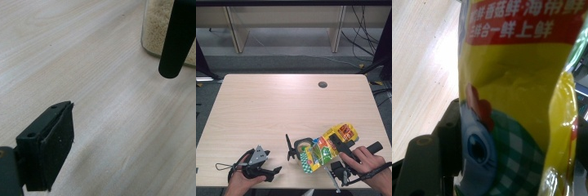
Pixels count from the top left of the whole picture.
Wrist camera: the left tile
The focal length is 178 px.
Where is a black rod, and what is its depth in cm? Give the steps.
Pixel: (180, 37)
Edge pixels: (167, 29), (193, 41)
Size in the image = √((193 - 167)² + (41 - 29)²) = 29 px
True size ≈ 1.7 cm
Depth = focal length · true size / size in the image = 178 · 1.7 / 29 = 10.4 cm
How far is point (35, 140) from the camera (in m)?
0.06
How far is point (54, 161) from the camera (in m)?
0.07
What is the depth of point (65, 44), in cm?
17.7
